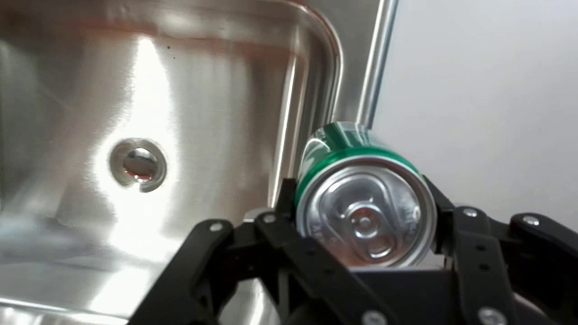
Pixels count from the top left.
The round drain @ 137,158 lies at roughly 0.394 m from the camera.
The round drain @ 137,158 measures 0.067 m across.
